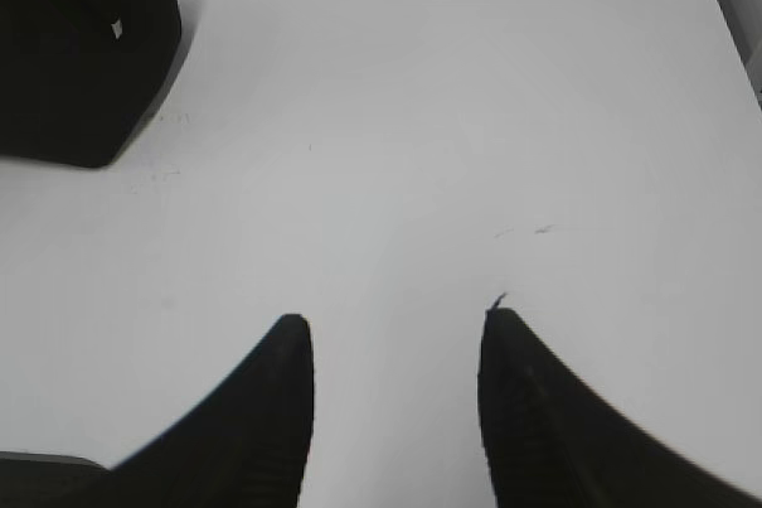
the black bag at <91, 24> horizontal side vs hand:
left
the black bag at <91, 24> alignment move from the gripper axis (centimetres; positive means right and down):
-18.9, -2.9
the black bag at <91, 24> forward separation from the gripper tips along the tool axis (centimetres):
32.0
